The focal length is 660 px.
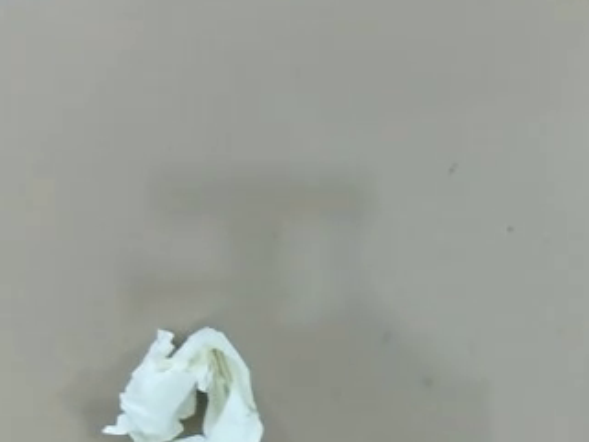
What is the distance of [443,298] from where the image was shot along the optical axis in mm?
256

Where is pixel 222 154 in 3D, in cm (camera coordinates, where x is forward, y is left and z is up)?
(25.5, 2.7, 2.6)

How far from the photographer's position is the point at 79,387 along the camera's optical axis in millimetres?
242

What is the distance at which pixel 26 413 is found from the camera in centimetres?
24.0

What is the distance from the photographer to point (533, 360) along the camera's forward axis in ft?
0.842

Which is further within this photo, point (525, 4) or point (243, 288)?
point (525, 4)

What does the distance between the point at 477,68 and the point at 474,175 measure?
4.6 cm

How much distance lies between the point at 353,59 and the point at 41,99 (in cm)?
12.5

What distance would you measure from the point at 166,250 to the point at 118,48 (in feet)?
0.273

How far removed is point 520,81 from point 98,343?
0.201 metres

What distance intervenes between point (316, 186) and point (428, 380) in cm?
8.8

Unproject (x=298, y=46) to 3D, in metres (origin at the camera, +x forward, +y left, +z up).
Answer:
(0.261, -0.001, 0.070)

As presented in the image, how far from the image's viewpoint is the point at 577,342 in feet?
0.849

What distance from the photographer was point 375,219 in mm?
257

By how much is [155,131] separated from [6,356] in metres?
0.105

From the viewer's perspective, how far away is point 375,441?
9.79 inches

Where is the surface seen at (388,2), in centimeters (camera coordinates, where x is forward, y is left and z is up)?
(26.6, -3.7, 9.1)

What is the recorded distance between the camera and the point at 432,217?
25.9 cm

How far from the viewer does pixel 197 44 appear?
258mm
